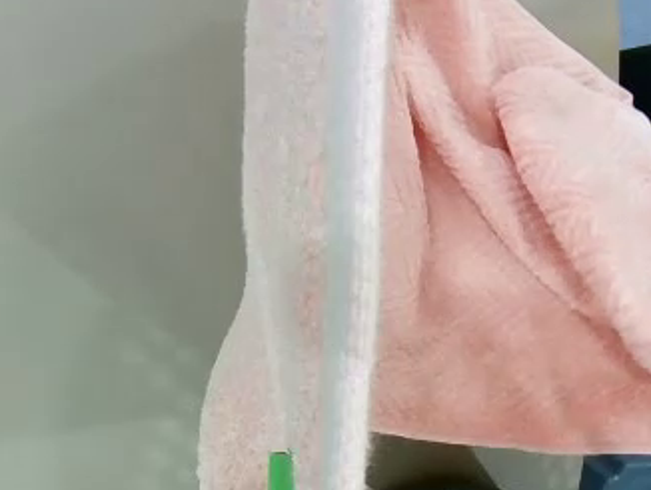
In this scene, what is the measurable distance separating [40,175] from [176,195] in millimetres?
87

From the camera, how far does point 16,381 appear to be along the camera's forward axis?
0.44m

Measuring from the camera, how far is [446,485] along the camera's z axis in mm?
522

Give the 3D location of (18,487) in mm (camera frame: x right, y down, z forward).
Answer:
(-209, 162, 444)

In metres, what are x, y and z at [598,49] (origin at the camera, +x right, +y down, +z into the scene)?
(0.214, -0.156, 0.530)

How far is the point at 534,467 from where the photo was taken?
1.830 ft

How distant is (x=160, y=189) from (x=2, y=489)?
0.761ft

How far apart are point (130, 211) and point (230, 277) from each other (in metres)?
0.08

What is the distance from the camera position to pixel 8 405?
436mm

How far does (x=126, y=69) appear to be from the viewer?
434 mm

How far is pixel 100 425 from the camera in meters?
0.46

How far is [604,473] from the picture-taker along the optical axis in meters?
1.20

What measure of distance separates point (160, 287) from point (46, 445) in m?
0.13

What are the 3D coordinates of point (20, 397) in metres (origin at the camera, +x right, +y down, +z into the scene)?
(-0.200, 0.097, 0.438)

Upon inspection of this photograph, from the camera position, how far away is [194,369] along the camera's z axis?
1.540 ft

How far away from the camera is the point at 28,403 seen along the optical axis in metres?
0.44
